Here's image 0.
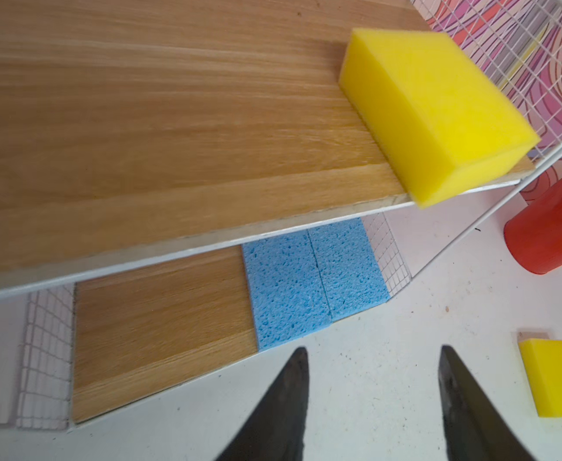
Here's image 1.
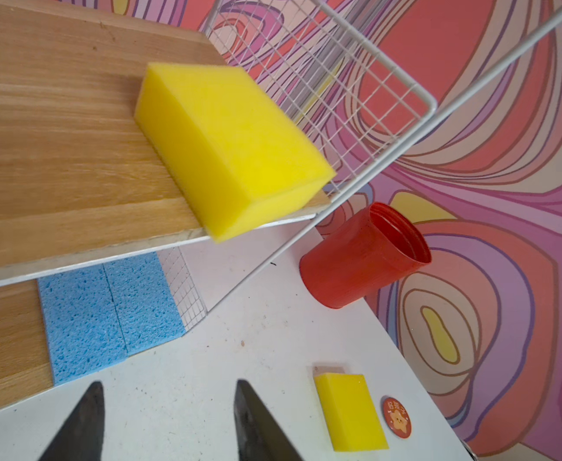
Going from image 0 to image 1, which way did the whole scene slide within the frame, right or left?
Left.
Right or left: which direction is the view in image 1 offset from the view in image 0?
Right.
